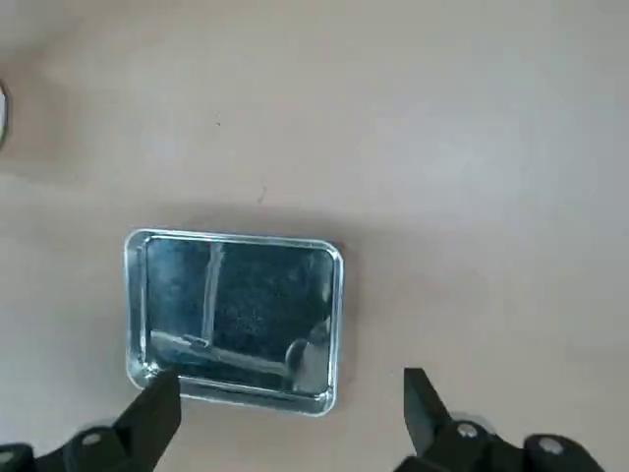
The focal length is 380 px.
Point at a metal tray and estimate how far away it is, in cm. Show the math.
Position in the image: (237, 312)
Opposite edges: (127, 315), (339, 329)
Size in the image = sqrt((339 - 127)^2 + (329 - 315)^2) = 212 px
Real size: about 26.6 cm
Distance = focal length * real size / size in the image = 380 * 26.6 / 212 = 47.7 cm
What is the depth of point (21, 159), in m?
0.499
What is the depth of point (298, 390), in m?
0.456
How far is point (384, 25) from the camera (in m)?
0.400
